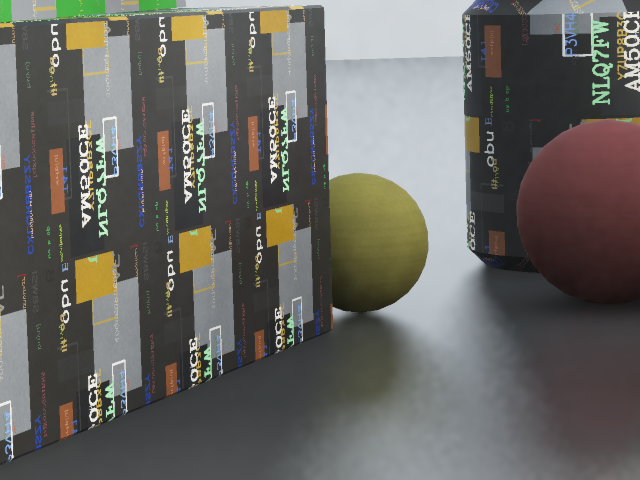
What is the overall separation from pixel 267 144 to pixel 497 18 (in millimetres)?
191

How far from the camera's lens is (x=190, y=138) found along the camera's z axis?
2.067 ft

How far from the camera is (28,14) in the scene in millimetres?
576

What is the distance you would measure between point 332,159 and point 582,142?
2.169 ft

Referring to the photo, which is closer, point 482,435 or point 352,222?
point 482,435

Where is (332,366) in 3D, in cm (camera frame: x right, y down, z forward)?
(0.3, 3.4, 66.2)

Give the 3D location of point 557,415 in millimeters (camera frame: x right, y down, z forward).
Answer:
(55, 41, 580)

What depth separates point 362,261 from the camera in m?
0.745

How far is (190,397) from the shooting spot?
62.0 cm

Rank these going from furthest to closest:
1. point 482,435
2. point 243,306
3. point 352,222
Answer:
1. point 352,222
2. point 243,306
3. point 482,435

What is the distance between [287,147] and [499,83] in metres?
0.175

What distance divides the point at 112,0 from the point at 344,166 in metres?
0.698

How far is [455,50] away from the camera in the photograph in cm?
307.2

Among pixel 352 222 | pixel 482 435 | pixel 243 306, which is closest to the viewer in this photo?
pixel 482 435

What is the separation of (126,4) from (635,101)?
0.742 feet

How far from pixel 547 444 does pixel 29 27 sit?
14.6 centimetres

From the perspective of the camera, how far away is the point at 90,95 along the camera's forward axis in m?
0.576

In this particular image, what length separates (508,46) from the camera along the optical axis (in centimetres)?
84.5

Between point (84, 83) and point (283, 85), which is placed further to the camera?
point (283, 85)

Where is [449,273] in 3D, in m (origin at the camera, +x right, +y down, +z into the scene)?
(0.045, 0.012, 0.860)

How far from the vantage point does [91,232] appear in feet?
1.895

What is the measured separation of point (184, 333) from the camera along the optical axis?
2.060 feet
